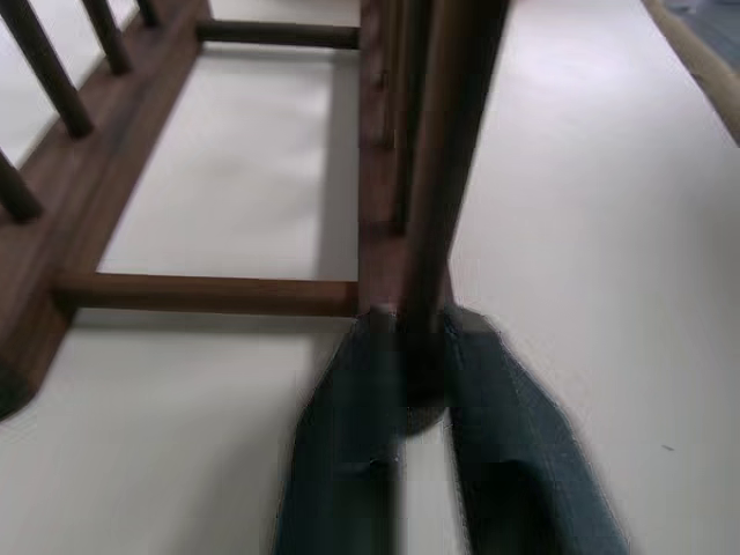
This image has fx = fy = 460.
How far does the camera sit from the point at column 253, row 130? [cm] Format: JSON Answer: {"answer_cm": 18.2}
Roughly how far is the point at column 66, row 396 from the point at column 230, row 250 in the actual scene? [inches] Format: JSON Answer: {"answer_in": 2.3}
